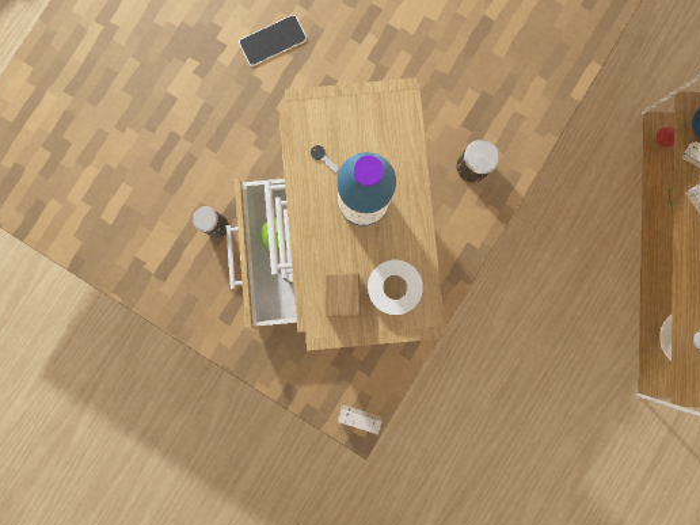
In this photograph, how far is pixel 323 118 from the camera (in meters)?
0.88

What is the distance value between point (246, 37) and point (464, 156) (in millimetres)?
577

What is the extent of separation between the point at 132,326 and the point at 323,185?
1.39 m

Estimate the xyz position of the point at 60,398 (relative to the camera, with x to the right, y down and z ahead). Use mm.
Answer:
(-906, 424, 2058)

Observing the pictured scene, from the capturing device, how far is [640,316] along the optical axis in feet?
6.81

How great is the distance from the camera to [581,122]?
211.9 cm

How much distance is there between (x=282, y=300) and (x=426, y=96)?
568 mm

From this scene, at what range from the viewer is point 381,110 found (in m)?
0.88

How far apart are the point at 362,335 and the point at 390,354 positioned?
62.3cm

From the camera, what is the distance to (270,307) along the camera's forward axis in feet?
4.79

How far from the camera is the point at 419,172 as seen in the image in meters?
0.88

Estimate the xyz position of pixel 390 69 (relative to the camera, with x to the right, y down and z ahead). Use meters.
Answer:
(0.092, -0.444, 1.513)

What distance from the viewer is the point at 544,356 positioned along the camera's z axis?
2075 mm

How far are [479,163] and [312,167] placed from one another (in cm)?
60.9

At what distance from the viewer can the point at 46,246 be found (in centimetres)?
148.4

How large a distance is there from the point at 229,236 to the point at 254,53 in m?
0.44

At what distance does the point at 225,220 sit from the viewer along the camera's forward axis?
145.7 cm

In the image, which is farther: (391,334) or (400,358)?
(400,358)

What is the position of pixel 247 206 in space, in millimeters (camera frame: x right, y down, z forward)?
(-214, -116, 1369)
